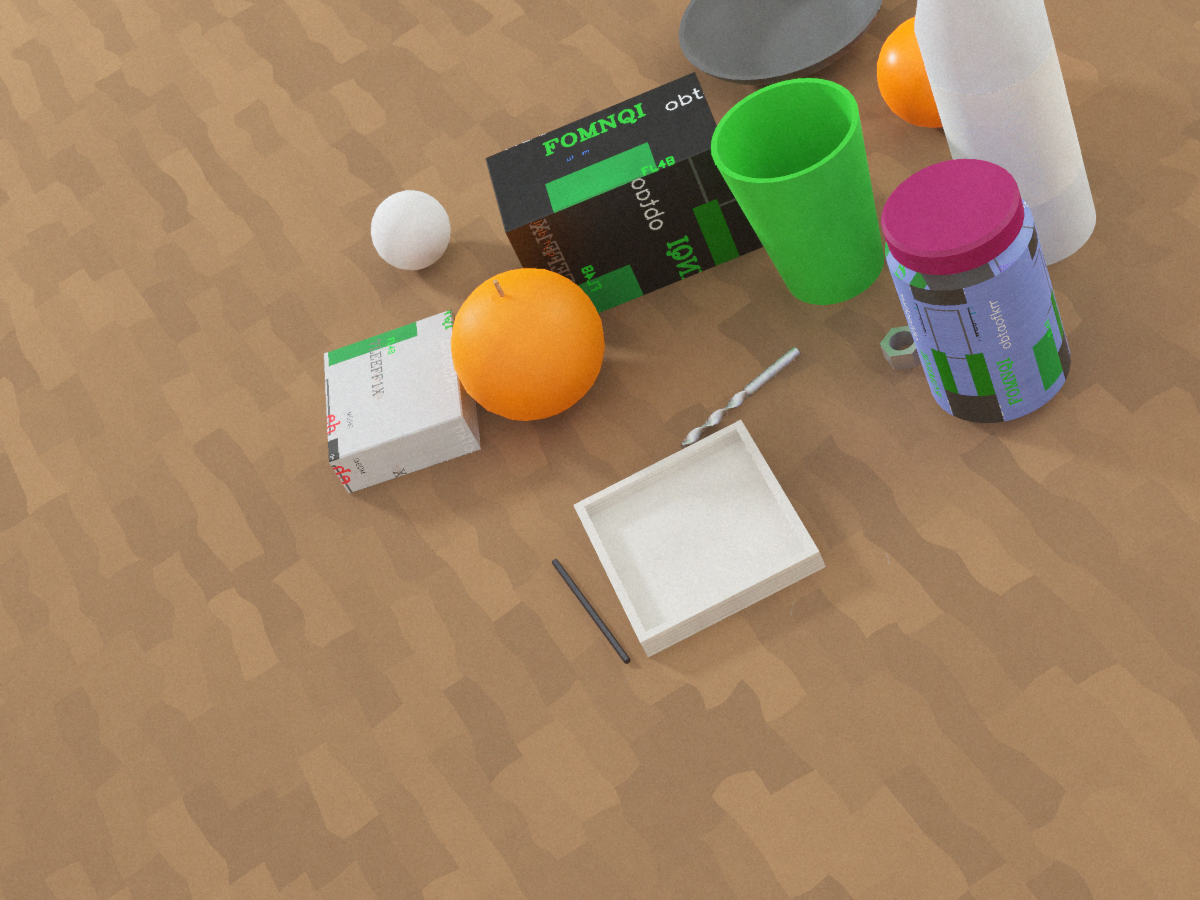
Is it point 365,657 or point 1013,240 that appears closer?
point 1013,240

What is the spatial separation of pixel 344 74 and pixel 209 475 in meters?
0.334

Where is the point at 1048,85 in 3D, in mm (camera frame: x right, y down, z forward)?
(209, -170, 1063)

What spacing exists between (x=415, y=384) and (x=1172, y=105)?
0.417 metres

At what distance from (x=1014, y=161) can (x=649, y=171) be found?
189 millimetres

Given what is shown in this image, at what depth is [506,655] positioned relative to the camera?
1.081 metres

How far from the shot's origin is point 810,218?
1112mm

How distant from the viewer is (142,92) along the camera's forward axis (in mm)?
1517

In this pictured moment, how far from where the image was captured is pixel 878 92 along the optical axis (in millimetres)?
1263

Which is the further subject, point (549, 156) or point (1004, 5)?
point (549, 156)

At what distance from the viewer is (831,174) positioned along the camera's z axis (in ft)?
3.595

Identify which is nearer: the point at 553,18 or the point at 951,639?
the point at 951,639

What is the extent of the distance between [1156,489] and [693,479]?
22.3cm

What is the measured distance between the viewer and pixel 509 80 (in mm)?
1387

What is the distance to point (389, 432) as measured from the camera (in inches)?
46.13

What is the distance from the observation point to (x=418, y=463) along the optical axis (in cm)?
118.1

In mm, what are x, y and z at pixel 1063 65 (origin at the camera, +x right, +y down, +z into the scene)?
(249, -206, 1226)
